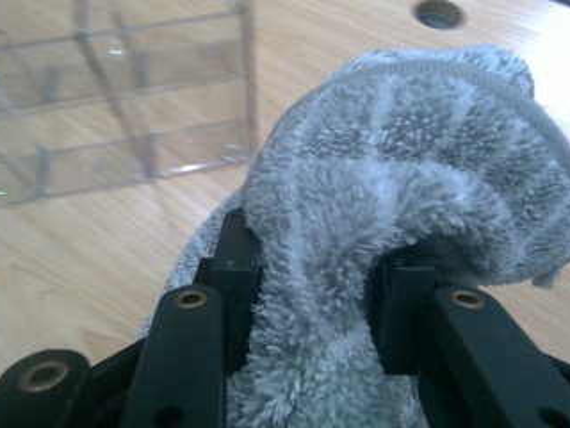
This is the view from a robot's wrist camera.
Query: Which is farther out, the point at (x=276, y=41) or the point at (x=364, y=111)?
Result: The point at (x=276, y=41)
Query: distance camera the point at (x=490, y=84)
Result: Around 84 millimetres
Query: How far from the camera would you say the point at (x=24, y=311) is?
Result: Around 234 millimetres
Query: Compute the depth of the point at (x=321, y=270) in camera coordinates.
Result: Around 78 millimetres
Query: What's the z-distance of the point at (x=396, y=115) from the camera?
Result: Around 84 millimetres
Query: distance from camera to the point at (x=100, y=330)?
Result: Around 230 millimetres
